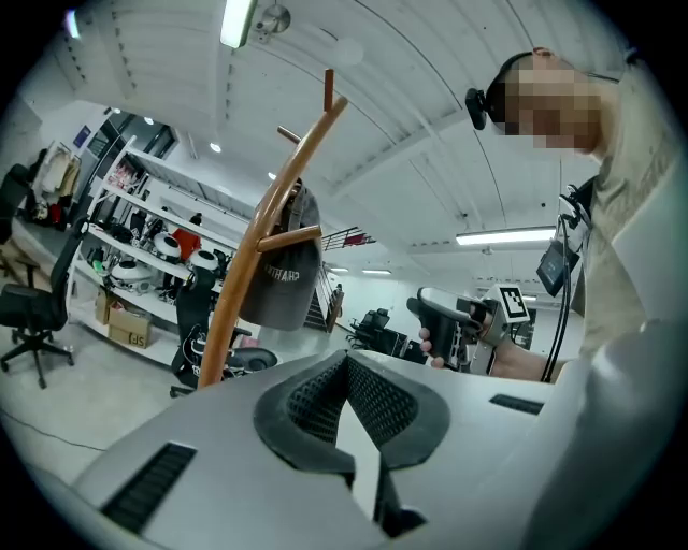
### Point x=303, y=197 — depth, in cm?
27.6 centimetres

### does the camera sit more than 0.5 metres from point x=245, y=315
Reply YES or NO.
NO

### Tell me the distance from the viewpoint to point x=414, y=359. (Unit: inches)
135.9 inches

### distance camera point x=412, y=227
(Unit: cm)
269.1 centimetres

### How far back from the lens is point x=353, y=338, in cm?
447.6 centimetres

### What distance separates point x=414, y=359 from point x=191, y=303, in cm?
422.2 centimetres

